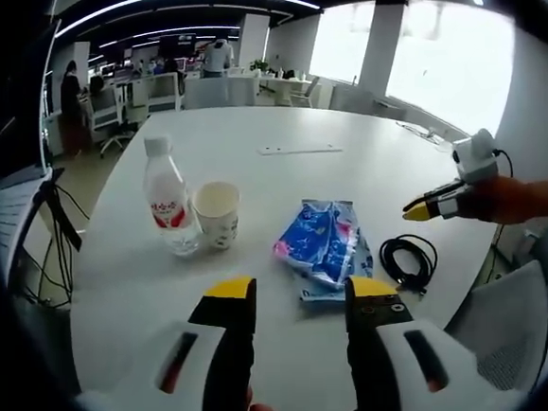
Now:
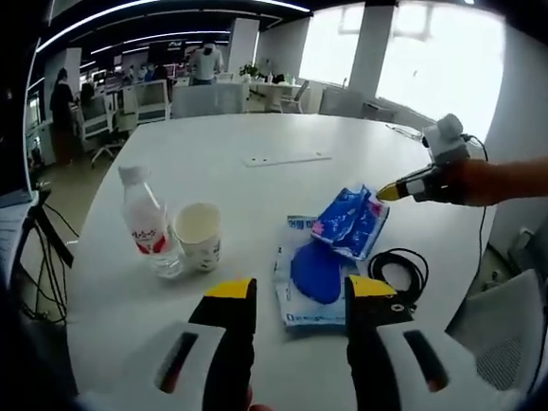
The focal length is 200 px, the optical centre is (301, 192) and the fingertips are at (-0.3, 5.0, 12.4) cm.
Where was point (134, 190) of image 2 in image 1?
[158, 162]
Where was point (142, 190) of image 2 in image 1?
[165, 163]
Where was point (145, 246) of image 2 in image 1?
[163, 220]
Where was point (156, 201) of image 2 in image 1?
[179, 174]
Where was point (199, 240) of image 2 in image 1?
[219, 214]
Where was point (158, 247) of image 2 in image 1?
[176, 221]
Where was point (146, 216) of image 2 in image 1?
[167, 189]
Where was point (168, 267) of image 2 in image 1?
[184, 244]
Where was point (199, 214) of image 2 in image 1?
[219, 189]
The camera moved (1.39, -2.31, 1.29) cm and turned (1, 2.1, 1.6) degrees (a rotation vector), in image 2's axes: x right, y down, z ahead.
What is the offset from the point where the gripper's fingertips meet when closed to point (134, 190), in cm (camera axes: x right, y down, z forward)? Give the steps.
In image 1: (158, 162)
Lens distortion: too large to triangulate
Depth ≈ 15.3 cm
Right of the camera ≈ -17.1 cm
Down from the camera ≈ -0.1 cm
Offset = (right, down, depth) − fingertips = (-17.1, -0.1, 15.3) − (-0.3, 5.0, 12.4) = (-16.8, -5.1, 2.9) cm
Would the fingertips close on that exact spot? no
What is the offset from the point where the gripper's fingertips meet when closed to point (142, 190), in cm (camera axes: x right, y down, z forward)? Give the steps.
In image 1: (165, 163)
Lens distortion: too large to triangulate
Depth ≈ 15.9 cm
Right of the camera ≈ -16.4 cm
Down from the camera ≈ -0.1 cm
Offset = (right, down, depth) − fingertips = (-16.4, -0.1, 15.9) − (-0.3, 5.0, 12.4) = (-16.1, -5.1, 3.5) cm
Would the fingertips close on that exact spot? no
